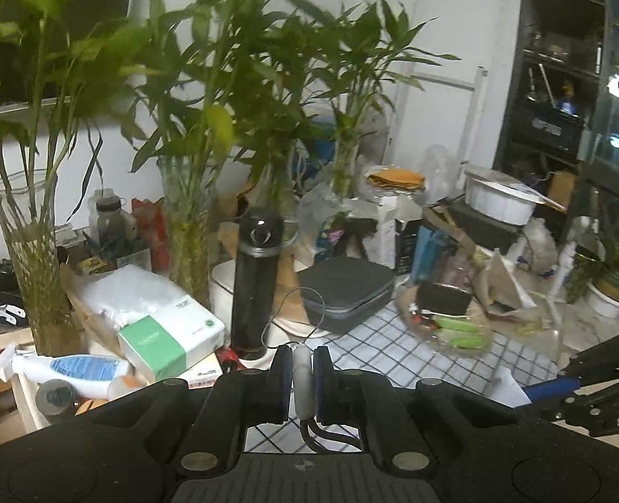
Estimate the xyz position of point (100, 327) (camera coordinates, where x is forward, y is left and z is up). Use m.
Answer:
(0.436, 0.297, -0.104)

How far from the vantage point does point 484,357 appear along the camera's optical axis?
0.636 metres

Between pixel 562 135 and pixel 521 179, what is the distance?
0.272 metres

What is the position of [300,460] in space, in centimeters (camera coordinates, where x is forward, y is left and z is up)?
(5.8, 0.2, -3.9)

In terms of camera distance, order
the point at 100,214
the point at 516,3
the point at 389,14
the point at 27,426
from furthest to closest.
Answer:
the point at 516,3
the point at 100,214
the point at 389,14
the point at 27,426

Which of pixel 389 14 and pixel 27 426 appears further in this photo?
pixel 389 14

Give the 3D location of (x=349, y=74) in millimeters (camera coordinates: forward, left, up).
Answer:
(751, -93, 411)

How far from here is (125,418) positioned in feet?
0.233

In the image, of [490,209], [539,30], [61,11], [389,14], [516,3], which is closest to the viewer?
[61,11]

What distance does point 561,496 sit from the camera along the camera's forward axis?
0.121 feet

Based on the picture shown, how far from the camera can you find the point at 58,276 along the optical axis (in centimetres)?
42.4

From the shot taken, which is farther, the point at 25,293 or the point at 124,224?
the point at 124,224

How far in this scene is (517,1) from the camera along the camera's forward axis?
38.63 inches

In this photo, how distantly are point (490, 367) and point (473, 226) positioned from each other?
39.6cm

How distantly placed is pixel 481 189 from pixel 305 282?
0.559 m

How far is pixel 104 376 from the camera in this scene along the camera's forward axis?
40.2 cm

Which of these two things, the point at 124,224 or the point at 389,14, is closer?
the point at 389,14

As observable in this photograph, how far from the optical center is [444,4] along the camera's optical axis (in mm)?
1151

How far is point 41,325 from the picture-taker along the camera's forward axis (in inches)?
15.73

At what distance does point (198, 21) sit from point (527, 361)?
2.812ft

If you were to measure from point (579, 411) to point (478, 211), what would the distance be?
0.817 metres

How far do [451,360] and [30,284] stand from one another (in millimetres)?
715

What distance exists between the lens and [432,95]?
1.304 meters
